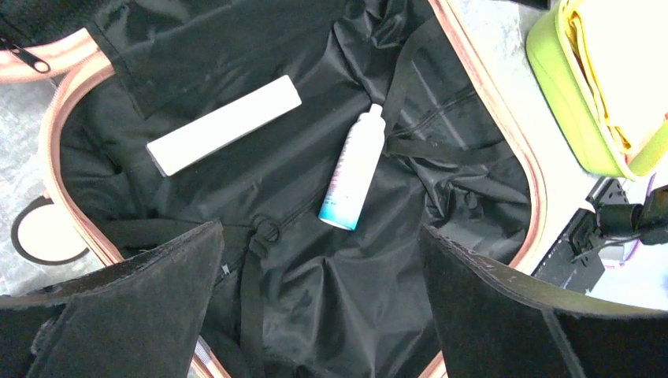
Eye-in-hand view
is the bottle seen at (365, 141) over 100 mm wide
Nope
